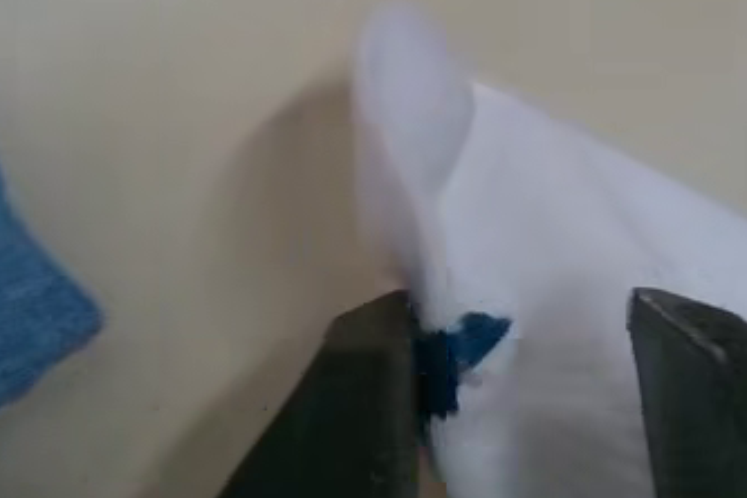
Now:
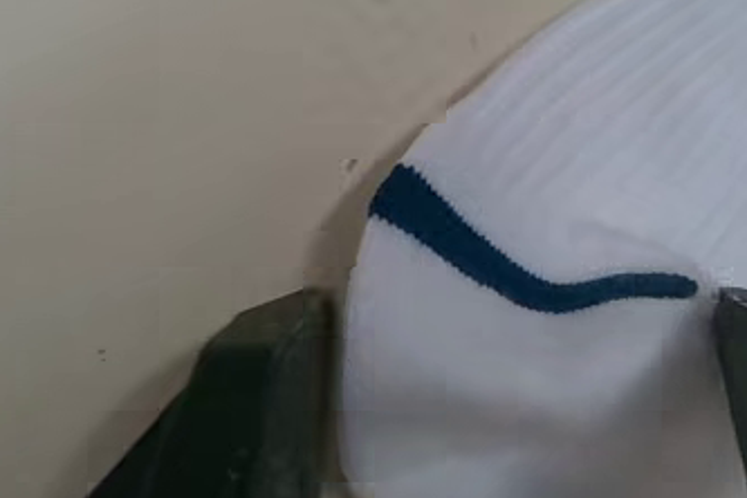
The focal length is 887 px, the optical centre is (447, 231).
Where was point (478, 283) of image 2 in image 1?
moved
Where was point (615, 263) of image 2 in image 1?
moved
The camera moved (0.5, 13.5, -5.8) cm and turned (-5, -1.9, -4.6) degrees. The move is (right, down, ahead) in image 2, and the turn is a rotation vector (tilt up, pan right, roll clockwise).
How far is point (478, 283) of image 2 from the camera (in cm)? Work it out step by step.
In image 1: it moved, so can't triangulate
Estimated depth ~ 9.7 cm
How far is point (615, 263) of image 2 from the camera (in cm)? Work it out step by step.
In image 1: it moved, so can't triangulate
Estimated depth ~ 10.3 cm
